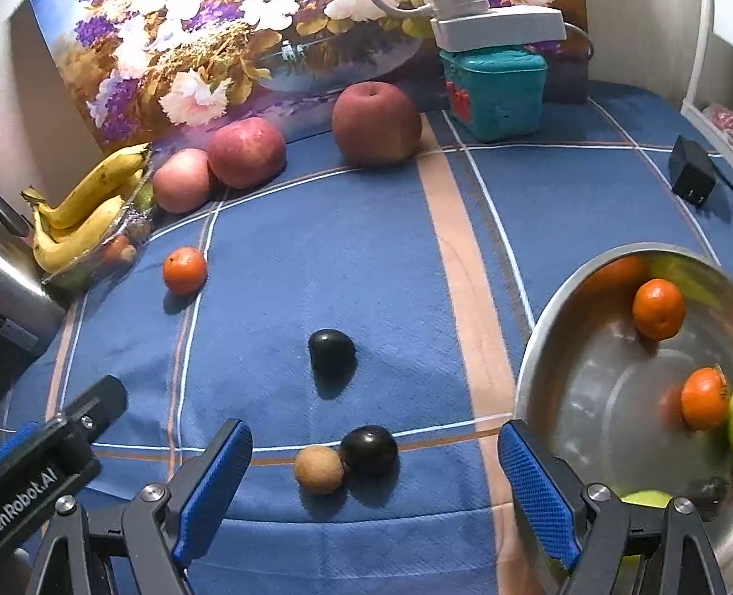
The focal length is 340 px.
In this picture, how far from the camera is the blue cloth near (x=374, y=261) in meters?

0.228m

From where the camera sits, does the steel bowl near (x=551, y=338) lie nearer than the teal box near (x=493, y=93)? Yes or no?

yes

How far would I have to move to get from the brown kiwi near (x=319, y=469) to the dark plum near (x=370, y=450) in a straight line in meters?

0.028m

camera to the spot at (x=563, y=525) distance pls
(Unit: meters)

0.057m

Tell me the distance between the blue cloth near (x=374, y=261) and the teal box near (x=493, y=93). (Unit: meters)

0.181m

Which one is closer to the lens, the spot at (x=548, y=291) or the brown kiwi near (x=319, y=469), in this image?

the brown kiwi near (x=319, y=469)

